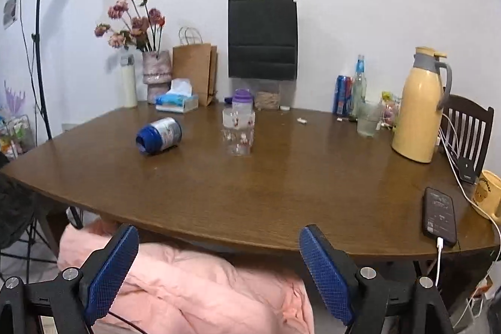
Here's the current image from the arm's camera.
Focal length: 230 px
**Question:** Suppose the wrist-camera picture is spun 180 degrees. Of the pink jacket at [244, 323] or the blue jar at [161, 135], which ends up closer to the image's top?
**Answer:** The pink jacket.

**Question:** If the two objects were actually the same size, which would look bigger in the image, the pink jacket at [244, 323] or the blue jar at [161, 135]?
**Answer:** The pink jacket.

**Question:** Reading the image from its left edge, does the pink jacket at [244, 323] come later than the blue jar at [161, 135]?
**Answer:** Yes.

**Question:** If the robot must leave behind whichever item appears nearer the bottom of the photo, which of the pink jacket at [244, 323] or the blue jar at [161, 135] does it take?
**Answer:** The blue jar.

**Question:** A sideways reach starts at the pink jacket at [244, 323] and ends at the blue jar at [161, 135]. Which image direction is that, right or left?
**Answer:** Left.

